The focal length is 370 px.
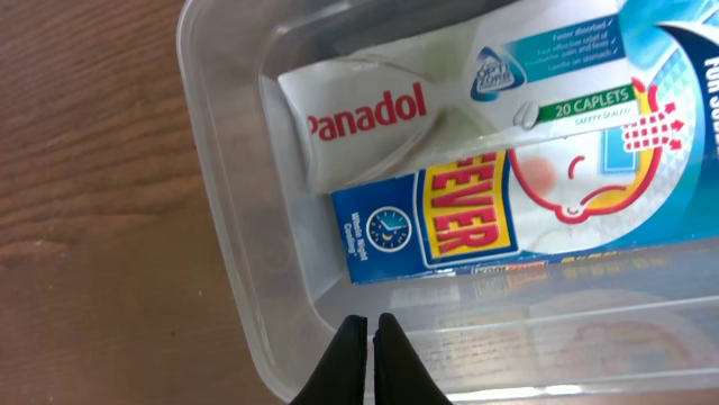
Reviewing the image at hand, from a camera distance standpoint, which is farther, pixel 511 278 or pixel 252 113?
pixel 252 113

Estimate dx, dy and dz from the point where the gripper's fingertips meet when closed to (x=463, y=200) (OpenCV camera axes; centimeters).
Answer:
(4.6, -3.5, 6.7)

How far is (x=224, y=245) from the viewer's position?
0.222 m

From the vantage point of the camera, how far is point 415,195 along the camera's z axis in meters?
0.165

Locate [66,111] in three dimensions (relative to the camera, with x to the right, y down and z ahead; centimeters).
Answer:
(-19.4, -6.0, 23.6)

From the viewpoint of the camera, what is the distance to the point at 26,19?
235 mm

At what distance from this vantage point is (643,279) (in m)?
0.174

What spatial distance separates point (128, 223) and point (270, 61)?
140 millimetres

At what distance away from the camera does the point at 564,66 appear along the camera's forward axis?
0.473 ft

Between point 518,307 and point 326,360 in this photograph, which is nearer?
point 326,360

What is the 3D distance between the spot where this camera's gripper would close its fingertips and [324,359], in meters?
0.025

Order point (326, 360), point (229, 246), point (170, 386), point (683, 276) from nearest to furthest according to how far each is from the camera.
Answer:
point (326, 360)
point (683, 276)
point (229, 246)
point (170, 386)

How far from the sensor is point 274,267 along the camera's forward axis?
0.708 feet

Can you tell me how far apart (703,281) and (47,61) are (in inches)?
15.43

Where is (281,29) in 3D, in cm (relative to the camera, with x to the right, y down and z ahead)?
(-4.5, -9.5, 19.9)

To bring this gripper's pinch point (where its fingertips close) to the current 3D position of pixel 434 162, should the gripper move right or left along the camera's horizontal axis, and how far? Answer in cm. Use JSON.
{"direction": "right", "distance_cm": 3.2}

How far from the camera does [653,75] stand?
0.457 ft

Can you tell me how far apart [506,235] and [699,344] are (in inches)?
4.41

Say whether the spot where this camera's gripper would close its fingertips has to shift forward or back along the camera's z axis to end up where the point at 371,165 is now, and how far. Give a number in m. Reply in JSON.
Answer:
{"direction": "forward", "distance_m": 0.069}

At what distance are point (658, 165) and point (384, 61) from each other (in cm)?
11.8

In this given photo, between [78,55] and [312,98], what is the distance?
0.597 feet

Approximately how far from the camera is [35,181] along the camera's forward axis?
0.813ft

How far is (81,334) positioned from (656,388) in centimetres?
35.2

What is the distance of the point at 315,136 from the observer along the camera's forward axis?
161 mm

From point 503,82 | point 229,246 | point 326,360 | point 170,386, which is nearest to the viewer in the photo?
point 326,360

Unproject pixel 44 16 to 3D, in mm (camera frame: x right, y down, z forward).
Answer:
(-204, -120, 232)

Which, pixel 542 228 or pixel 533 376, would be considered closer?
pixel 542 228
